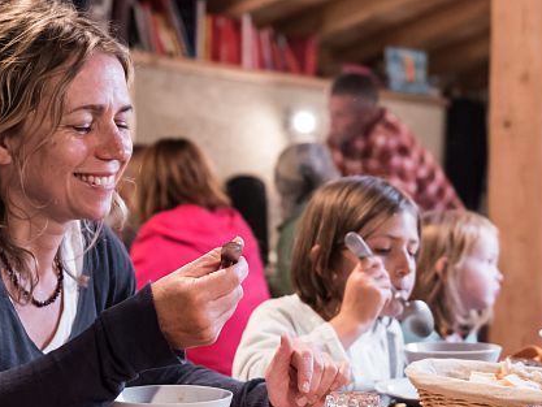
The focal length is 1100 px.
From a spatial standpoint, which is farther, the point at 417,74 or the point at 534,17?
the point at 417,74

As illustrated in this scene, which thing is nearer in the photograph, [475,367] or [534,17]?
[475,367]

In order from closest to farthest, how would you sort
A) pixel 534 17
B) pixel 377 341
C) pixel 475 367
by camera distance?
pixel 475 367
pixel 377 341
pixel 534 17

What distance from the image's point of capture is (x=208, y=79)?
685cm

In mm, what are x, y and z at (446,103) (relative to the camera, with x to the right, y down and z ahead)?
(1402, -798, 8796)

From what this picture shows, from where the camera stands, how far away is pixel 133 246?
367 cm

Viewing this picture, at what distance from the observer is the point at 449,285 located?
3.05m

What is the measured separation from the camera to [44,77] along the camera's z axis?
5.65ft

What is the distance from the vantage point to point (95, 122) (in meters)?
1.75

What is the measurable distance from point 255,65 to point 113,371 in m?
5.99

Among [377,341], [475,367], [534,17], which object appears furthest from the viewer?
[534,17]

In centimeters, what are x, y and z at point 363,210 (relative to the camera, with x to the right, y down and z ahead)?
(20, 1, 243)

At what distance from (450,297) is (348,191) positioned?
2.31ft

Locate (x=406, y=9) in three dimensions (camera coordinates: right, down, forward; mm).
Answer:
(978, -1395, 7999)

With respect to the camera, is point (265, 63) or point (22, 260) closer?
point (22, 260)

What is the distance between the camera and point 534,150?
4159mm

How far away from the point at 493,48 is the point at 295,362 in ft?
9.55

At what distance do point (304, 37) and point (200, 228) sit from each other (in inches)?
171

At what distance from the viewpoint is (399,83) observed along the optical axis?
827 centimetres

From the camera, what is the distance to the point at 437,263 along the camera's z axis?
306cm

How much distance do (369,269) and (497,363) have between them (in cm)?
50

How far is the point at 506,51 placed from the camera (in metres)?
4.27

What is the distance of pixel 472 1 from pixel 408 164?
3412 mm
